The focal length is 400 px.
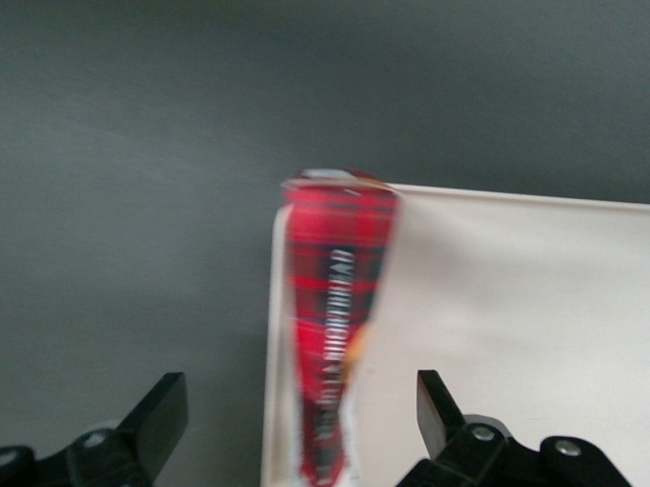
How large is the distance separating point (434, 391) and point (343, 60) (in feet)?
0.649

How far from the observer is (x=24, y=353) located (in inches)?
10.26

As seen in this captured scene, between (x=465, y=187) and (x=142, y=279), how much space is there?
219 mm

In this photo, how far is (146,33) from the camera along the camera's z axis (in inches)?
9.15

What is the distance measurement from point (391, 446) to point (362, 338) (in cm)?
16.8

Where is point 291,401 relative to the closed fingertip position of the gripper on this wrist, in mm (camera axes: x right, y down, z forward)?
(-12, 52, 104)

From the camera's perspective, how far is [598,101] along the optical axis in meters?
0.250

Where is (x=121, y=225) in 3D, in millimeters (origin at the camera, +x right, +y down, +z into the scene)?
(-132, -15, 250)

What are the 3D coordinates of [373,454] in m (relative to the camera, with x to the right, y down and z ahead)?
(0.032, 0.146, 0.279)

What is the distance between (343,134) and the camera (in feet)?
0.809

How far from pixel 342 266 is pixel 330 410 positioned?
0.061 meters

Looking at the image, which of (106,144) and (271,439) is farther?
(271,439)

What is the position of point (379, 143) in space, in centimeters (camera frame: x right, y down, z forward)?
(3.2, -6.7, 24.9)

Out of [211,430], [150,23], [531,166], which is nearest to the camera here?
[150,23]

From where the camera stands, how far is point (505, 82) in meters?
0.246

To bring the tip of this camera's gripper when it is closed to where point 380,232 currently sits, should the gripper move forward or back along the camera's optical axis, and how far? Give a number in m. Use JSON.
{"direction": "back", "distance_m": 0.022}

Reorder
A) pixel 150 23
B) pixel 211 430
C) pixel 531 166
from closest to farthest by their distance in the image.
1. pixel 150 23
2. pixel 531 166
3. pixel 211 430

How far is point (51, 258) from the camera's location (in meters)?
0.251

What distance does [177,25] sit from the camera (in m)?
0.232

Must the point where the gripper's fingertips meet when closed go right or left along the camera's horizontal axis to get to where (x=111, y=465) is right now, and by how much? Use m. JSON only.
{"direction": "left", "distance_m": 0.038}

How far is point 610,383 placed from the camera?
0.279 metres

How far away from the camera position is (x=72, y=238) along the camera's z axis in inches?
9.83

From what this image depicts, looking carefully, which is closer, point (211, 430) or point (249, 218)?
point (249, 218)

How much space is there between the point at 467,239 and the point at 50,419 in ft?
1.012

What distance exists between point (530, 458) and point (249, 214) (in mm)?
198

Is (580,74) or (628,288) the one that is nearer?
(580,74)

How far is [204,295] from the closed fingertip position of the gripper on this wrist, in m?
0.120
